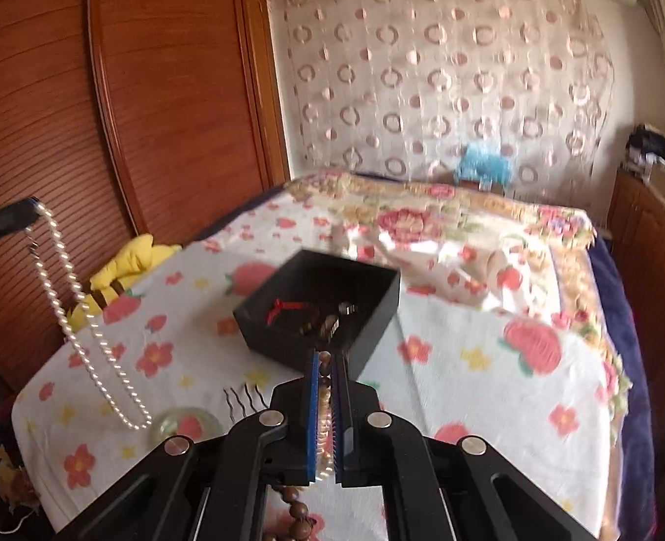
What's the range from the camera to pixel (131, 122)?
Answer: 73.3 cm
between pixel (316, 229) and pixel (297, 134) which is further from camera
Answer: pixel (297, 134)
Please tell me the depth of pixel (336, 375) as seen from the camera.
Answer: 10.1 cm
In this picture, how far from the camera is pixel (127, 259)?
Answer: 61.7 cm
